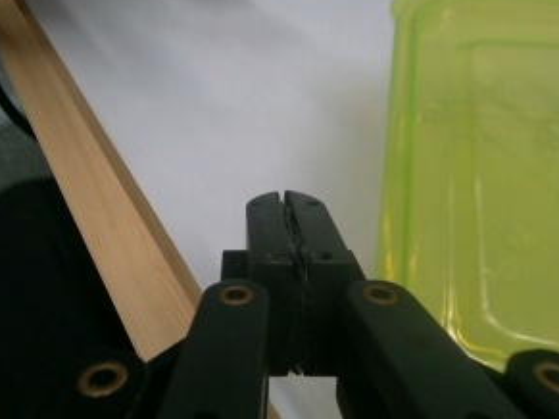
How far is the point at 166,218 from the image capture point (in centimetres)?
17.3

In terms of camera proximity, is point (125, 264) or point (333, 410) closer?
point (333, 410)

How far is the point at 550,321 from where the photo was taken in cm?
13.8

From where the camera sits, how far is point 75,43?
229 mm

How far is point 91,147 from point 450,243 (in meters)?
0.17

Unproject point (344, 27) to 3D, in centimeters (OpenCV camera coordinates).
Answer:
(3.5, -9.8, 22.6)

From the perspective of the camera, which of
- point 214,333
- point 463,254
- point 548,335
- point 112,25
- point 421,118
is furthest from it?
point 112,25

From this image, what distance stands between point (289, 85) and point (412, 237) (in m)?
0.10

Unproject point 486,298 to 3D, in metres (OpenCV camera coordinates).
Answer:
(0.069, 0.030, 0.146)

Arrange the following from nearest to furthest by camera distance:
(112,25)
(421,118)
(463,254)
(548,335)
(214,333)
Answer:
(214,333) < (548,335) < (463,254) < (421,118) < (112,25)

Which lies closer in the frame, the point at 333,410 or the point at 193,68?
the point at 333,410

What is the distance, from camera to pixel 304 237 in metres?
0.09

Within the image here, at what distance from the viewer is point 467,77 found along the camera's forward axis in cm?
20.2

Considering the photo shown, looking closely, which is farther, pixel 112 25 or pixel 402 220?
pixel 112 25

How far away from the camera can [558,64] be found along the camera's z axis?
20.5 cm

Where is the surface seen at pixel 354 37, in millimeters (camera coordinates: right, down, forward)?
(39, -91, 222)

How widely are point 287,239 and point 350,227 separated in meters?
0.08

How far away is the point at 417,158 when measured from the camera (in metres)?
0.18

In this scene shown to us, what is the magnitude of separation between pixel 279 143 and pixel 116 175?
7.8 centimetres

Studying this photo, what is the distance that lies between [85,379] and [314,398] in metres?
0.10

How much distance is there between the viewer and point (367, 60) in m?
0.21

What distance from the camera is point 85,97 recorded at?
208mm
